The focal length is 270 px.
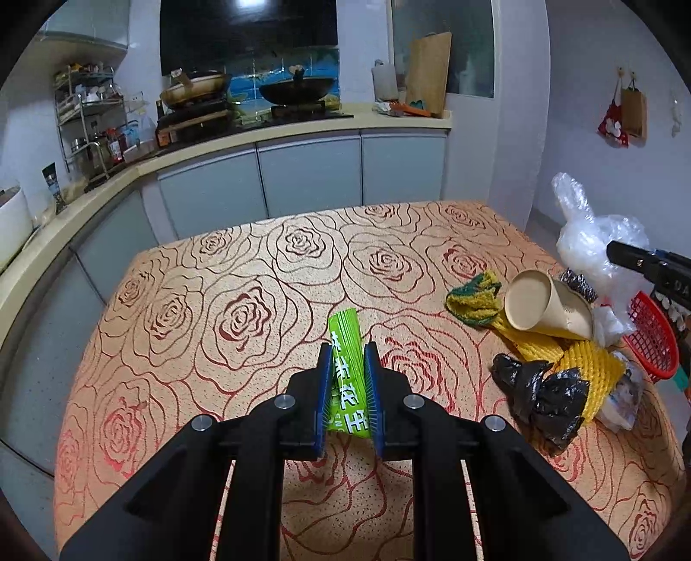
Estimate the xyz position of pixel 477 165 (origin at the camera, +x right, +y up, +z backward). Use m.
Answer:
(0.490, 0.450, -0.821)

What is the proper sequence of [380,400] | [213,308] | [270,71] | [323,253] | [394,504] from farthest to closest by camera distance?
[270,71]
[323,253]
[213,308]
[394,504]
[380,400]

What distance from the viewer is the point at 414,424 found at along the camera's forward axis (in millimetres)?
67

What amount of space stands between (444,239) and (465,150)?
0.76m

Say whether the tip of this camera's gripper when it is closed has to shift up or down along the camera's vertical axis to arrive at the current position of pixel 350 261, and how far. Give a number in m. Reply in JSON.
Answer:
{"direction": "up", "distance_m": 0.065}

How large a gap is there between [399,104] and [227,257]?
97.8cm

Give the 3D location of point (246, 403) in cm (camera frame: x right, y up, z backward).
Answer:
(-7.5, -8.9, -18.0)

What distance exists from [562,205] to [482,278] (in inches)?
4.37

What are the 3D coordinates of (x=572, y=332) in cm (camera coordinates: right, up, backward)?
(19.3, -3.9, -16.3)

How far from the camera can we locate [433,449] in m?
0.05

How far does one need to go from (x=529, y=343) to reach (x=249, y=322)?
0.26 metres

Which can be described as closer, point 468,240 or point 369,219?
point 468,240

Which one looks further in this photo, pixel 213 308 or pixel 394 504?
pixel 213 308

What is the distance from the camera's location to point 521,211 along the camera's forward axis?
921 mm

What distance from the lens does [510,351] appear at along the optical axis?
20.2 cm

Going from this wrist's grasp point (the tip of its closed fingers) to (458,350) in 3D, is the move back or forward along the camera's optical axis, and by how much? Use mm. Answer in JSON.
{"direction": "forward", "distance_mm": 80}

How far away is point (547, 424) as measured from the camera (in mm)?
123

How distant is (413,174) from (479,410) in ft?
3.29

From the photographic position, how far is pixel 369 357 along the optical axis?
0.10 metres

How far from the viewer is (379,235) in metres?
0.35

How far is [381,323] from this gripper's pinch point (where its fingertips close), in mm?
113

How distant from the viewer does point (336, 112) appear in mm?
1024

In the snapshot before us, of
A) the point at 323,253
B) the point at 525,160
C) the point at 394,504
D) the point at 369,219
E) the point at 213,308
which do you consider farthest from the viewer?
the point at 525,160

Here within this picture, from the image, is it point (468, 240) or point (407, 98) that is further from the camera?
point (407, 98)

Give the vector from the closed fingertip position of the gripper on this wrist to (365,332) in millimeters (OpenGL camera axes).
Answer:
(18, -5, -101)

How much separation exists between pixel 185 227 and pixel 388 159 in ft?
2.61

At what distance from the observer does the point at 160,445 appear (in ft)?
0.47
